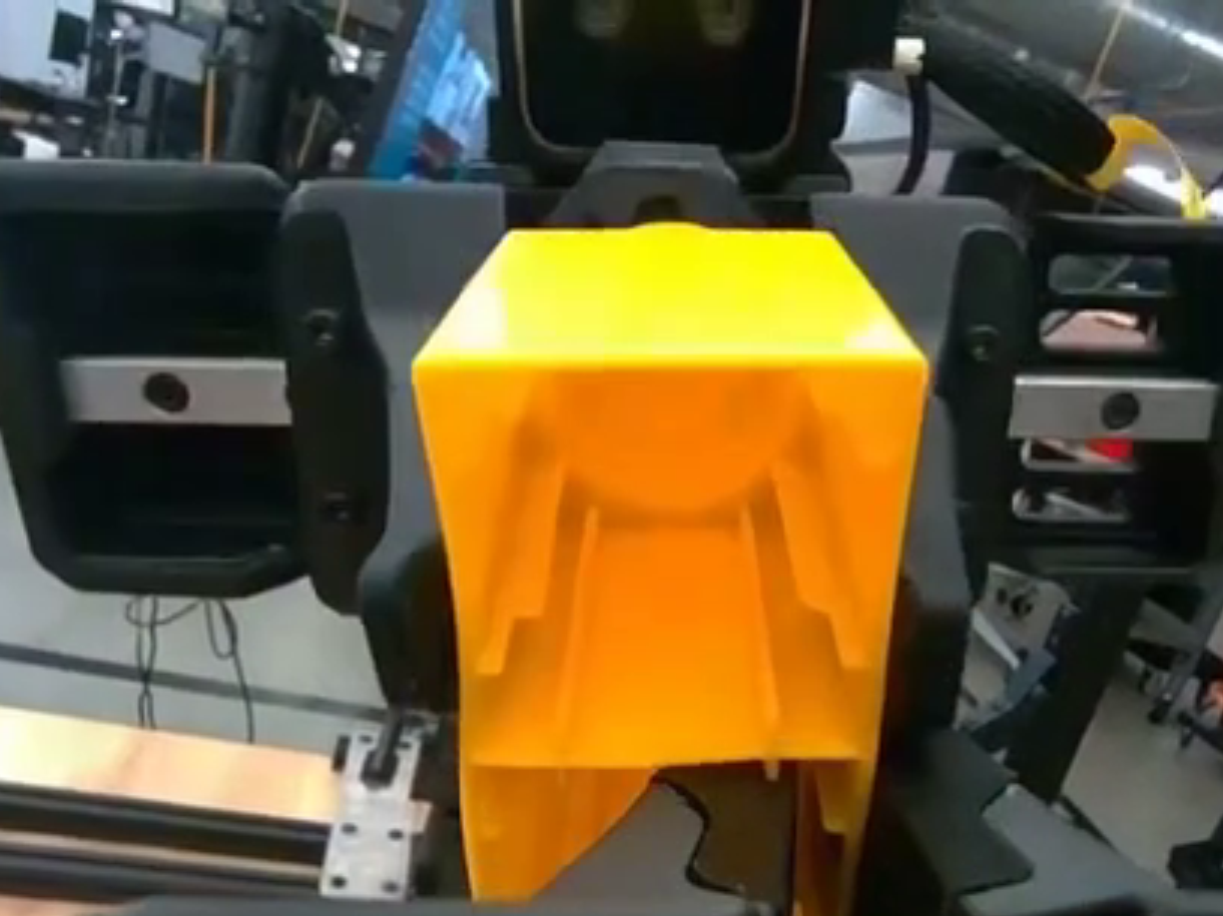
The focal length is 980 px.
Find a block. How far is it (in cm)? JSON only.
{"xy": [662, 542], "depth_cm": 7.3}
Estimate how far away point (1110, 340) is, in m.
0.16
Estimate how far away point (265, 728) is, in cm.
219.0
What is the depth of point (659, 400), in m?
0.07
